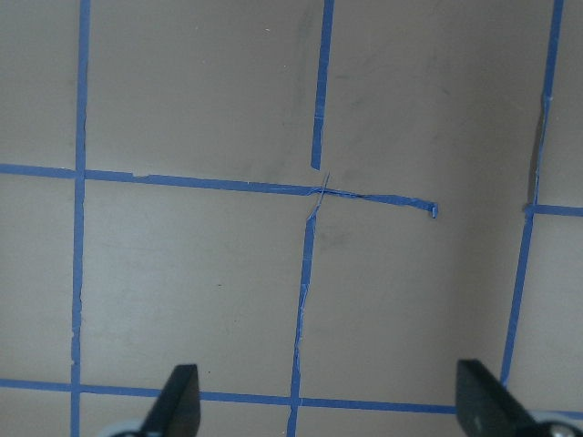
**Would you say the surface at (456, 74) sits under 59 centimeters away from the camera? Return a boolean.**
True

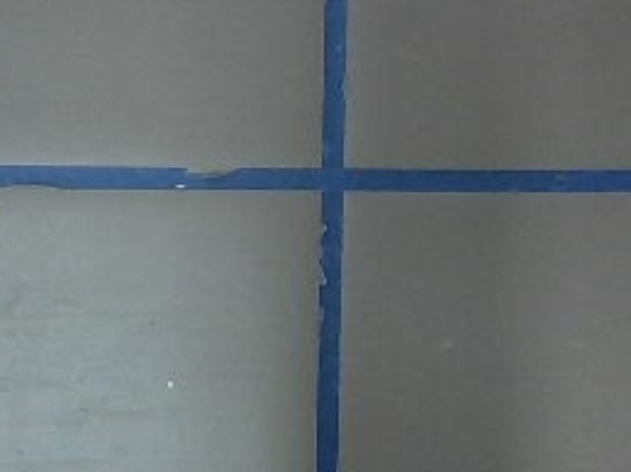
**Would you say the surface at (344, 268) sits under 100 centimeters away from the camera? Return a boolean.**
True

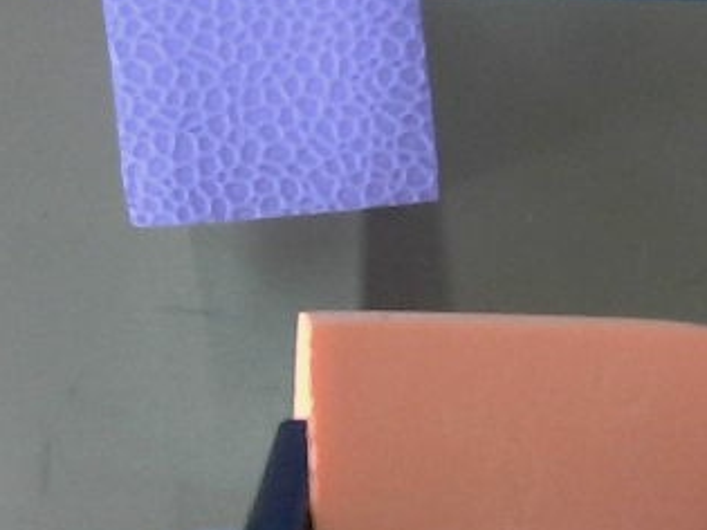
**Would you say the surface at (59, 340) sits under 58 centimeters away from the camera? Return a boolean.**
True

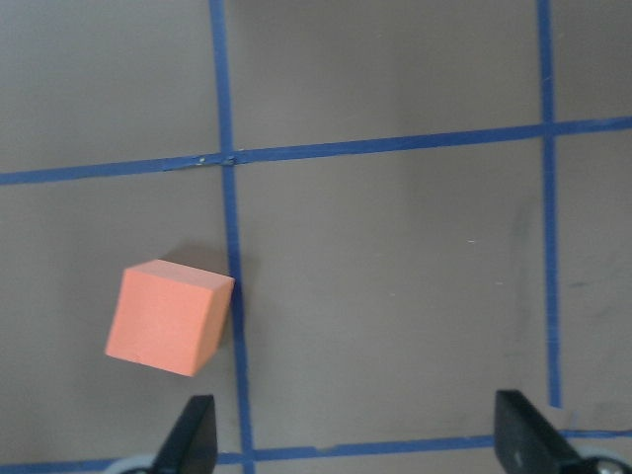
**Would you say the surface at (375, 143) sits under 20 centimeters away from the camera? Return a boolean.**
False

